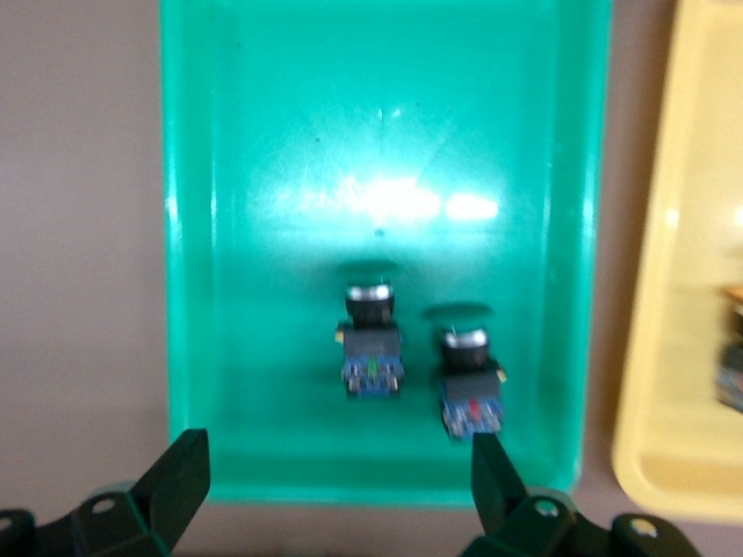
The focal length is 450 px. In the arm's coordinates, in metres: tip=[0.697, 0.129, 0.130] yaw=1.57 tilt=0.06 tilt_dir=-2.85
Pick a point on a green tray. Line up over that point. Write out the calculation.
Green tray: pixel (411, 142)
Going straight down, the gripper lands at: (357, 371)
Error right in the image ≈ 0.035 m
Error up in the image ≈ 0.137 m
Image right, in the arm's axes = (cos(yaw), sin(yaw)) = (cos(1.57), sin(1.57)) = (0.001, 1.000)
Image up, in the arm's axes = (-sin(yaw), cos(yaw)) = (-1.000, 0.001)
Move = error right × image right + error up × image up = 0.035 × (0.001, 1.000) + 0.137 × (-1.000, 0.001) = (-0.137, 0.035) m
New position = tip + move = (0.697, 0.129) + (-0.137, 0.035) = (0.560, 0.164) m
Length of the move = √((-0.137)² + 0.035²) = 0.141 m
Lined up before moving (within 0.02 m)? 0.141 ≥ 0.02, so no
